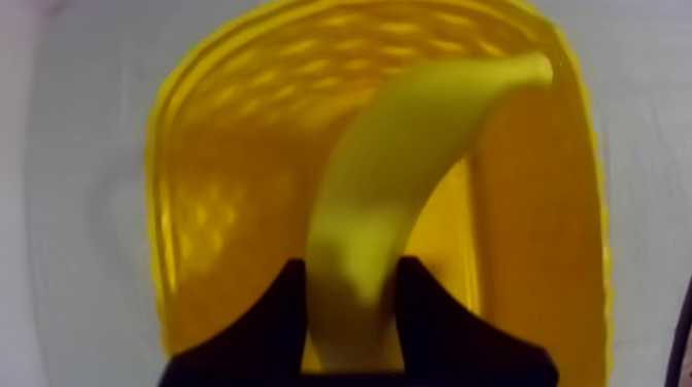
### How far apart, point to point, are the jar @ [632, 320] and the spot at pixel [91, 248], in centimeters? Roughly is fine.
I can't answer that: there isn't a jar in the photo.

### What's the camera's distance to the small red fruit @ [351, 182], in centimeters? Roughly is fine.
I don't see any small red fruit in this image.

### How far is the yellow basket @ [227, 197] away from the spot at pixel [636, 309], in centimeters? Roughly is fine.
The distance is about 29cm.

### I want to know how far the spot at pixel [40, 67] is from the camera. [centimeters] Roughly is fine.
Close to 34cm.

